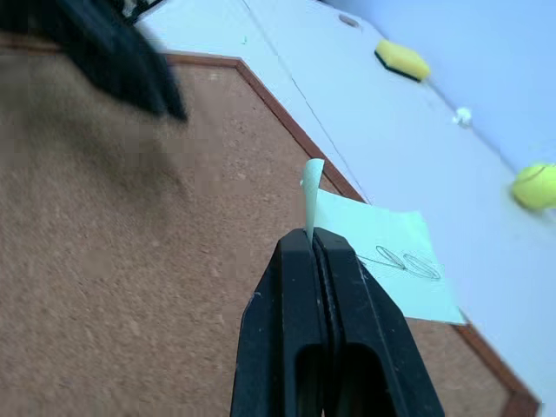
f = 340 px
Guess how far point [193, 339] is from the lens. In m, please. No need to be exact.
0.16 metres
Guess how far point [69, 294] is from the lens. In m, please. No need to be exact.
0.14 metres
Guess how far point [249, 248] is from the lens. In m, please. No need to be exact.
0.20 metres
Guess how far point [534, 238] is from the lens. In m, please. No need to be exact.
0.42 metres
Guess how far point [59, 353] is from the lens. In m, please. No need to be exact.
0.13 metres
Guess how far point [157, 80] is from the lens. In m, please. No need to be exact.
0.15 metres
